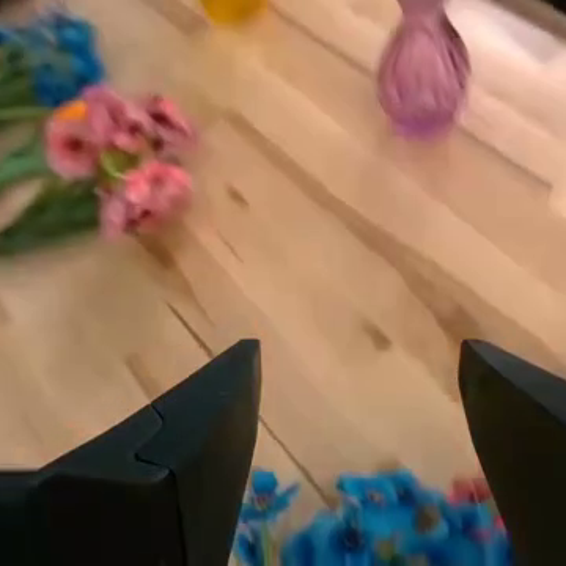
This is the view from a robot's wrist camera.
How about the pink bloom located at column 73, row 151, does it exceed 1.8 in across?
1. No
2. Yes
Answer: 1
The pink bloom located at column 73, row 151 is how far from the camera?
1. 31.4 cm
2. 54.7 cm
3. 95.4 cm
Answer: 1
